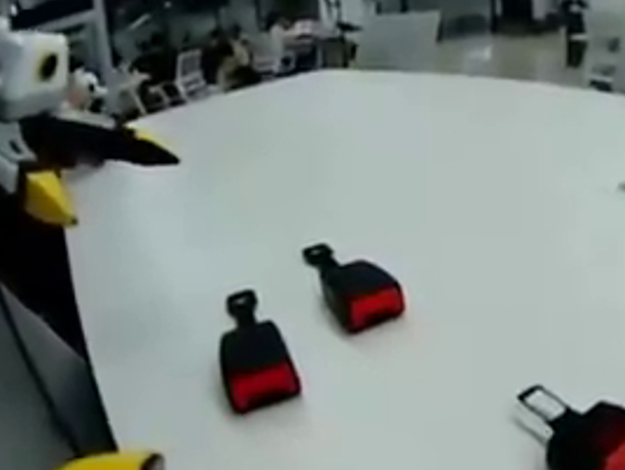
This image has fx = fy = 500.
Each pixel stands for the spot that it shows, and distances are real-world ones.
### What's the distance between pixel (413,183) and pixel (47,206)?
Roughly 482 mm

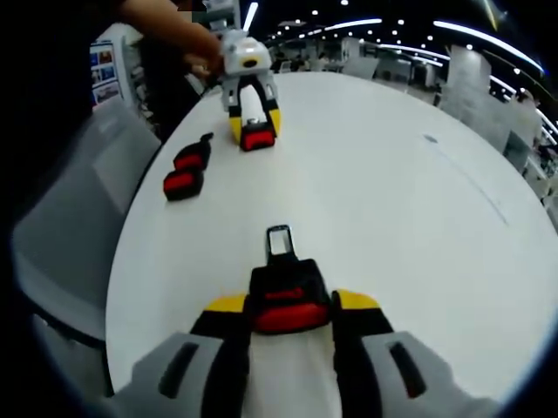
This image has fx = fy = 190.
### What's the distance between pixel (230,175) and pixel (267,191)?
Roughly 66 mm

